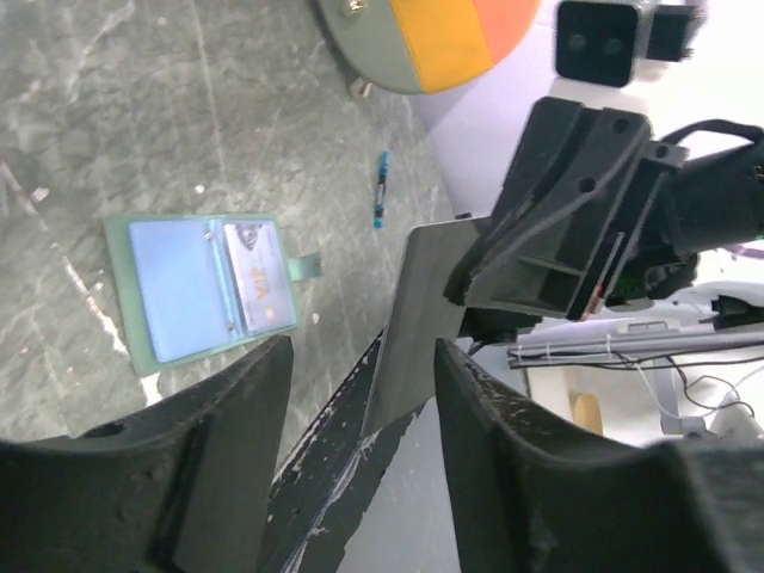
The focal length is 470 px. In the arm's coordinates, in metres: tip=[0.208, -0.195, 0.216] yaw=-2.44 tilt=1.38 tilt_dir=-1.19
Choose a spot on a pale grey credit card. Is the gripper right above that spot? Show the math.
Pale grey credit card: pixel (264, 283)
Spot straight below the gripper: (67, 390)
Offset right in the picture ≈ 0.129 m
Offset up in the picture ≈ 0.102 m
Picture right, in the arm's axes = (cos(yaw), sin(yaw)) = (cos(-2.44), sin(-2.44)) = (-0.764, -0.645)
Picture up, in the arm's axes = (-sin(yaw), cos(yaw)) = (0.645, -0.764)
Move = offset right * picture right + offset up * picture up = 0.129 * (-0.764, -0.645) + 0.102 * (0.645, -0.764) = (-0.033, -0.161) m
New position = tip + move = (0.208, -0.195) + (-0.033, -0.161) = (0.175, -0.356) m
Length of the move = sqrt((-0.033)^2 + (-0.161)^2) = 0.164 m
Lined up (within 0.02 m)? 0.164 >= 0.02, so no
